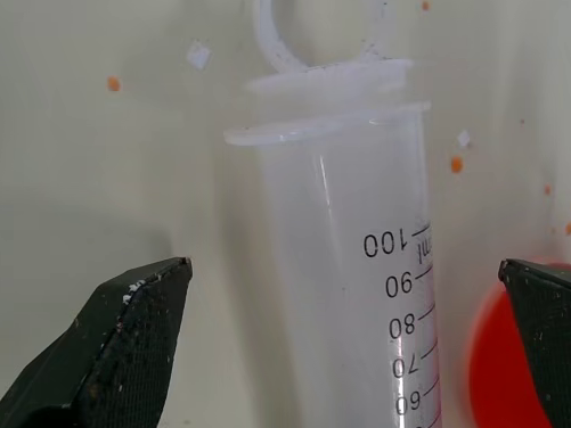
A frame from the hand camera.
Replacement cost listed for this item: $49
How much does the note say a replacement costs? $49
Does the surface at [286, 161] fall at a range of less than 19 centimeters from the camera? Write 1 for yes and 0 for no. 1
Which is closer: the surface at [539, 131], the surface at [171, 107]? the surface at [171, 107]
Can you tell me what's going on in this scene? A clear plastic syringe with black markings lies on a pale surface dotted with small orange and white marks. Two dark gripper fingers reach in from either side, and part of a bright red object shows at the lower right.
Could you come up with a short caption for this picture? Large plastic syringe between gripper fingers
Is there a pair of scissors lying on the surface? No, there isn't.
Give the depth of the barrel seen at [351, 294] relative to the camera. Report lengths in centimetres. 9.5 centimeters
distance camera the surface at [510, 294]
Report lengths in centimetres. 10.1 centimeters
